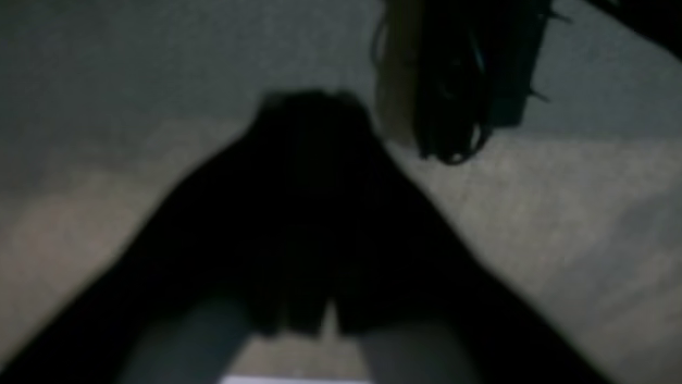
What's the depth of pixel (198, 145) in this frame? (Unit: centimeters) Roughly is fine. 65
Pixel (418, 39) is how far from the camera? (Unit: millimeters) 571
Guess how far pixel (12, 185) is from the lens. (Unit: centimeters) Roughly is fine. 69
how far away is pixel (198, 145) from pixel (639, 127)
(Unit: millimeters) 480
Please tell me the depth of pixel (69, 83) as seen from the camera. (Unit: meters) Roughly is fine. 0.60
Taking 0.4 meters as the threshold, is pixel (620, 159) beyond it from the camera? Yep
